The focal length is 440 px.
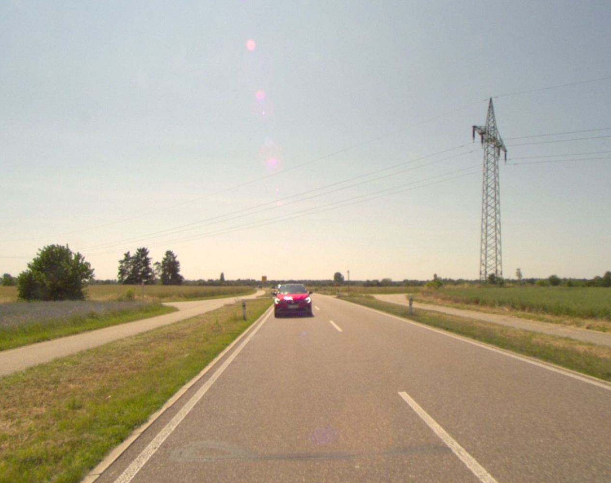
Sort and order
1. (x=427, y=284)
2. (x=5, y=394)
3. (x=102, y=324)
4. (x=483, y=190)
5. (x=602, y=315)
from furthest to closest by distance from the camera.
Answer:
(x=483, y=190), (x=427, y=284), (x=102, y=324), (x=602, y=315), (x=5, y=394)

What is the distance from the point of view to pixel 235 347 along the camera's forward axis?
38.2 feet

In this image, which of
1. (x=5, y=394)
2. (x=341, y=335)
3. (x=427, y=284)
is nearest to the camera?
(x=5, y=394)

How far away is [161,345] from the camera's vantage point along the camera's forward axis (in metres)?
12.3

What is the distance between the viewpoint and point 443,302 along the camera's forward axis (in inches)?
1295

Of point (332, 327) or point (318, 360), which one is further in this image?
point (332, 327)

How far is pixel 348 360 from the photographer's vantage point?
30.1ft

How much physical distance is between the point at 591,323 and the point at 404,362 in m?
12.3

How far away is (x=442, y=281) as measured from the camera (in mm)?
59104

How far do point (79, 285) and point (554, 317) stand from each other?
47.5 meters

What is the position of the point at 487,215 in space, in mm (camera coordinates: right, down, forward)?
(26796, -3676, 66708)

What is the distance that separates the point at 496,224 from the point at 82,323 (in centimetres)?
5838

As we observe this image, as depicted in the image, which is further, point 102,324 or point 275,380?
point 102,324

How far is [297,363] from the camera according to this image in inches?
355

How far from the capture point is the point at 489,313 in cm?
2286

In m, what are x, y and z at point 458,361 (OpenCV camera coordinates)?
(3.05, 2.42, 8.71)

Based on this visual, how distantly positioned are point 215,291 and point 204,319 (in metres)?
51.0

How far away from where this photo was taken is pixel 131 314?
24.6 m

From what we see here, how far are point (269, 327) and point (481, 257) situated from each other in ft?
180

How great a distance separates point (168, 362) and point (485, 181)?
6423cm

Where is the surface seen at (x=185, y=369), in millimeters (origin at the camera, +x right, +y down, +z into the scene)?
(-2373, 2524, 8420)

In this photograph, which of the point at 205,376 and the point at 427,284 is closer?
the point at 205,376

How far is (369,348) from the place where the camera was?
1075 centimetres
